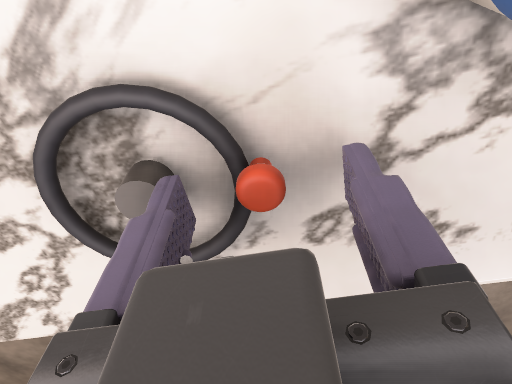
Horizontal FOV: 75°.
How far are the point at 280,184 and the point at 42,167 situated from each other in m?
0.11

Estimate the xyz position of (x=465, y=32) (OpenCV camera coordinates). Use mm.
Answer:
(87, -66, 139)

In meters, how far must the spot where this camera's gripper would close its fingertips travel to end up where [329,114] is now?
0.05

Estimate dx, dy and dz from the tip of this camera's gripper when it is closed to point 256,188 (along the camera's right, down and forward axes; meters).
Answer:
(-0.003, 0.002, -0.016)

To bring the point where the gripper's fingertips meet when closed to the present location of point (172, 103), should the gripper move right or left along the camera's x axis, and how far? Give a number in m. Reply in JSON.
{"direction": "left", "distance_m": 0.039}

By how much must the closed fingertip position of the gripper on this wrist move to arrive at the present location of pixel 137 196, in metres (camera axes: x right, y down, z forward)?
(-0.061, 0.005, 0.004)

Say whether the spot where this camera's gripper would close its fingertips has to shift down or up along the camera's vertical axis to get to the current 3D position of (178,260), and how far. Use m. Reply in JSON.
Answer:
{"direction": "down", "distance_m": 0.031}

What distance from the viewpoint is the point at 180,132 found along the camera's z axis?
0.17 m

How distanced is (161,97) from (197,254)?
0.09m

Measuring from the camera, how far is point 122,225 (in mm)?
200

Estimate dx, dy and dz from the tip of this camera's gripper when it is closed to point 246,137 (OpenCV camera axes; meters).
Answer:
(-0.008, -0.024, 0.009)

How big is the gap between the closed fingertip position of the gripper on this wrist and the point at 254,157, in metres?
0.02

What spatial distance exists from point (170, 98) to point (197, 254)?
9.1 centimetres

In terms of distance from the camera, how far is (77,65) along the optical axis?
148 mm

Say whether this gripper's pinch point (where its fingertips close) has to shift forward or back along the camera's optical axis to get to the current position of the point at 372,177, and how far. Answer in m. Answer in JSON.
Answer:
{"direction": "back", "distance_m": 0.038}

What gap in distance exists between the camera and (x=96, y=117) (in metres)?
0.16

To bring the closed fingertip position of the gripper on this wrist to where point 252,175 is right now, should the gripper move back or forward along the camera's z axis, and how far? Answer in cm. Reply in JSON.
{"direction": "back", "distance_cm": 1.8}

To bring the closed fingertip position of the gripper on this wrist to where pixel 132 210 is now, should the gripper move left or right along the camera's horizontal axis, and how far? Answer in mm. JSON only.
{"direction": "left", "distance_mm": 65}

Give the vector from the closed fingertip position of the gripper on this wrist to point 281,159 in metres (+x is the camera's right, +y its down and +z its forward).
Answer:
(0.010, -0.014, 0.016)

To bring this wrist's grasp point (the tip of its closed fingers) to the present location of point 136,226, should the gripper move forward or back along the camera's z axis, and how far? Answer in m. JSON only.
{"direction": "back", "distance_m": 0.033}
